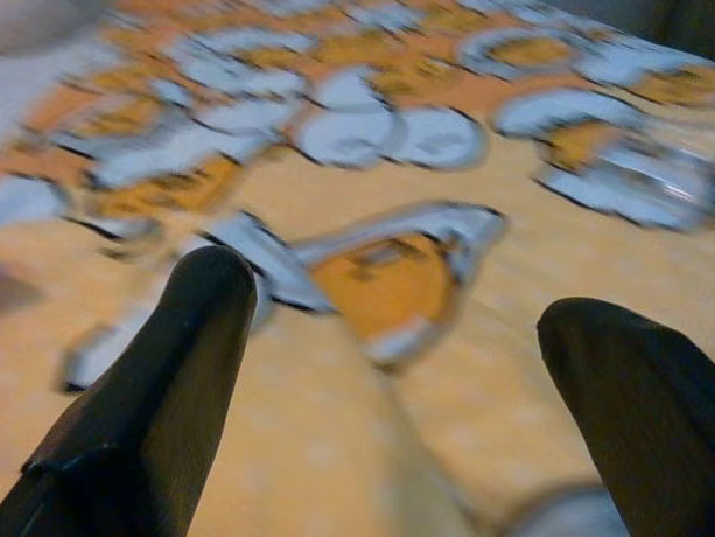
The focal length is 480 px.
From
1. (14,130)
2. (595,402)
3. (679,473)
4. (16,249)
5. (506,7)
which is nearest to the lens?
(679,473)

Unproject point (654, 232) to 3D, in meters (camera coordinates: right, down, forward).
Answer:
(0.209, -0.025, 0.331)

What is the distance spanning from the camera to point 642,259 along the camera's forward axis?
31.4 cm

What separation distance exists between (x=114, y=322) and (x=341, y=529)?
168 mm

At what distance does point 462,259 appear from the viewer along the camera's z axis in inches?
12.86

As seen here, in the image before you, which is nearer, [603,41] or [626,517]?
[626,517]

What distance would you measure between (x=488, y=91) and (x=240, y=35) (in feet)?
1.626

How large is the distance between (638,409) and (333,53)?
74.4cm

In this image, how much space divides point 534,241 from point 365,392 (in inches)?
7.23

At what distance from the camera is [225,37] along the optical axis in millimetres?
830

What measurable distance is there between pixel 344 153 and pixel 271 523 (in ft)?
1.166

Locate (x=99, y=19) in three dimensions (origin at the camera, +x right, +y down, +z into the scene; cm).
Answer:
(-55.4, -53.6, 102.3)

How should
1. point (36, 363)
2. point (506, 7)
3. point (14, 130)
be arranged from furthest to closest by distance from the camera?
point (506, 7) > point (14, 130) > point (36, 363)

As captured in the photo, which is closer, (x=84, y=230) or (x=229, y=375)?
(x=229, y=375)

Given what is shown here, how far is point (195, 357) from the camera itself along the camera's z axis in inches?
2.79

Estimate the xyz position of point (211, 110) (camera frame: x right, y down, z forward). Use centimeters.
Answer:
(-17.7, -19.2, 58.0)

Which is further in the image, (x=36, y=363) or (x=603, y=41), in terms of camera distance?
(x=603, y=41)

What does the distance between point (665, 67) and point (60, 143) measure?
0.707 metres

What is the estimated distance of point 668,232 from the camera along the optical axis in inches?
12.97

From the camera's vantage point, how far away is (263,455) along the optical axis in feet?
0.645

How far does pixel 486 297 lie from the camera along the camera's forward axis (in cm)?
30.0

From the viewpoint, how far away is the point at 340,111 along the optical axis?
54.8 cm

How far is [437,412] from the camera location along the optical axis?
236 mm
